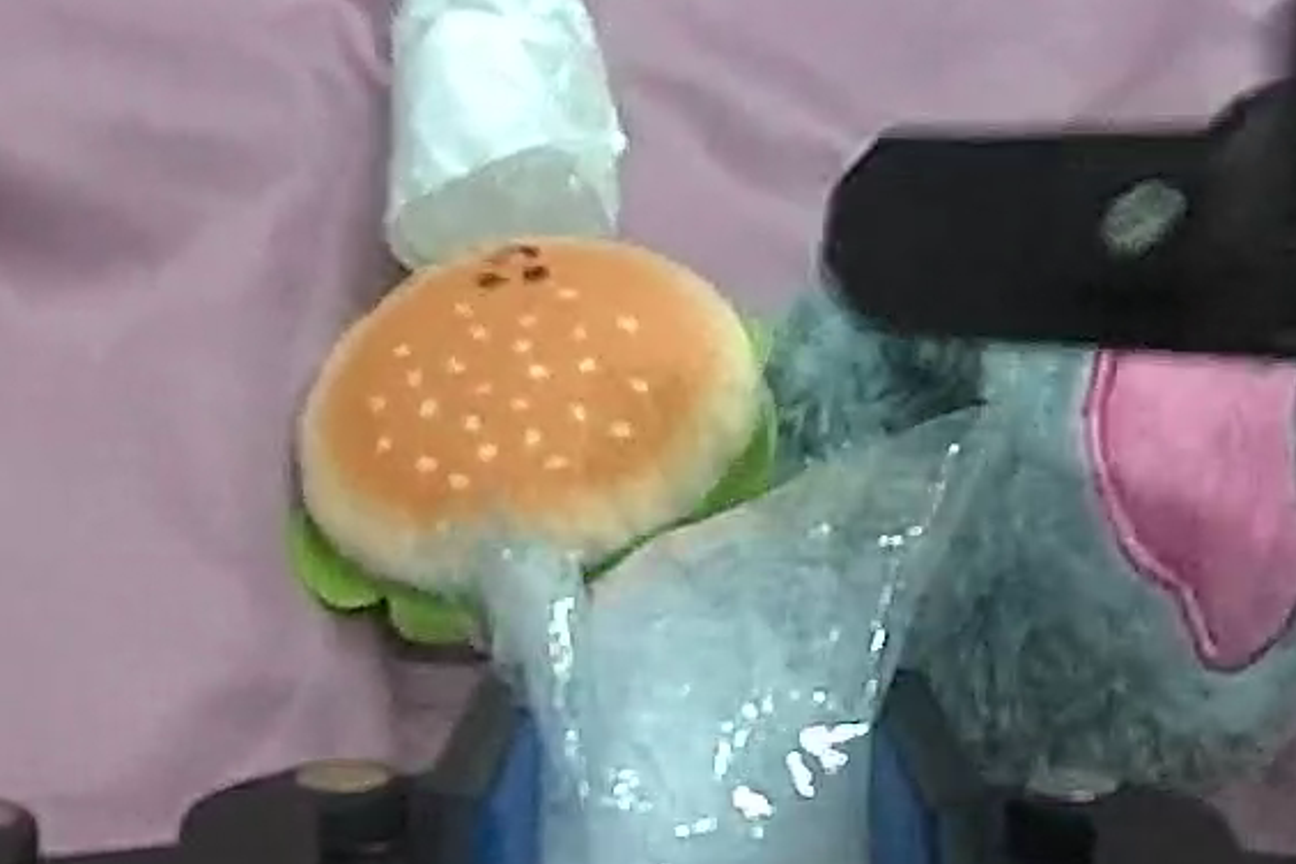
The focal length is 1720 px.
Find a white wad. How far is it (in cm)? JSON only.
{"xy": [499, 93], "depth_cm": 23.2}
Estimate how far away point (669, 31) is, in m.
0.289
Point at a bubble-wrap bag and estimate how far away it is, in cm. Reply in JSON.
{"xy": [706, 770], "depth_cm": 13.9}
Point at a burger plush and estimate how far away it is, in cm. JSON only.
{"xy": [525, 417], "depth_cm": 20.2}
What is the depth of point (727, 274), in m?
0.269
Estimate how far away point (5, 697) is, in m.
0.197
